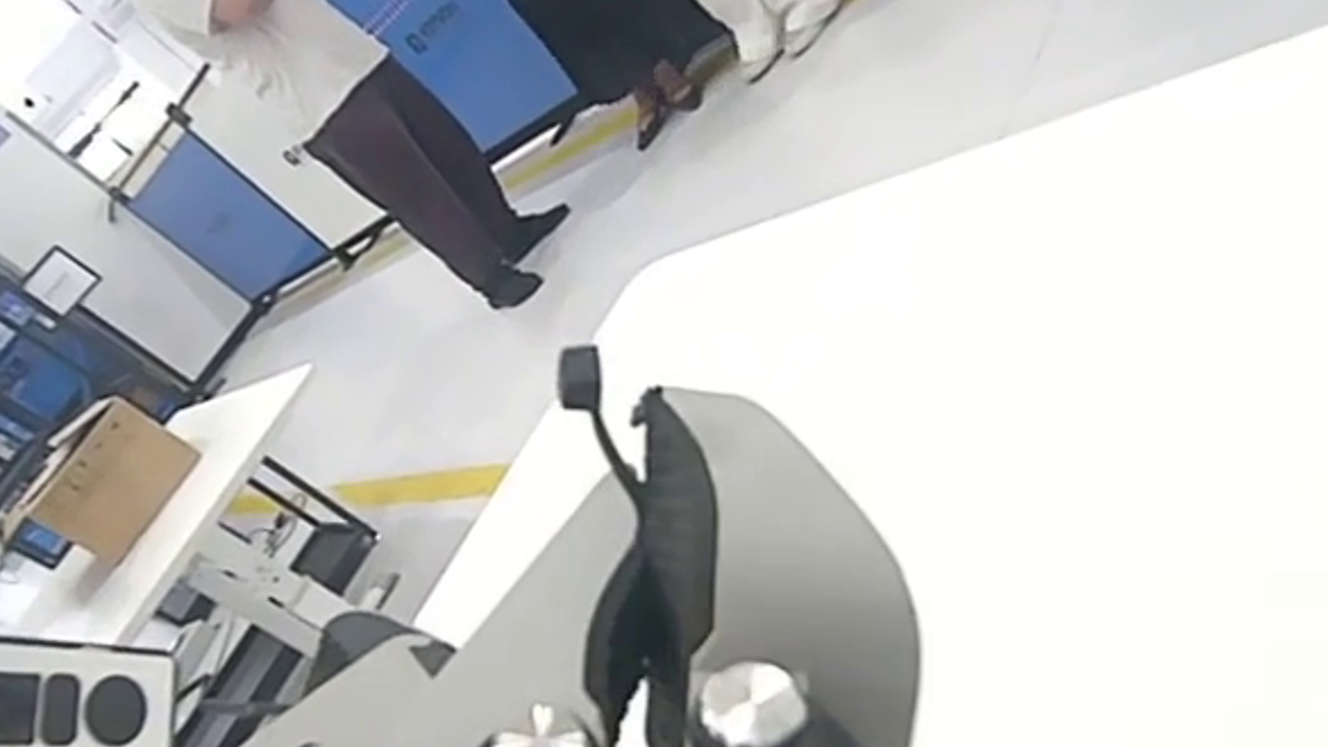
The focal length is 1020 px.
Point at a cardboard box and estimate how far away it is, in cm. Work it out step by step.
Pixel: (114, 473)
Opposite edges: (61, 537), (150, 419)
Size in the image = sqrt((150 - 61)^2 + (537 - 419)^2) = 148 px
Real size ≈ 22.3 cm
Distance = focal length * real size / size in the image = 1020 * 22.3 / 148 = 153.7 cm
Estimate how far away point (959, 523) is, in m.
0.38
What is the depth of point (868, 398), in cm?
46.5
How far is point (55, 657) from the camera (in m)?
0.26
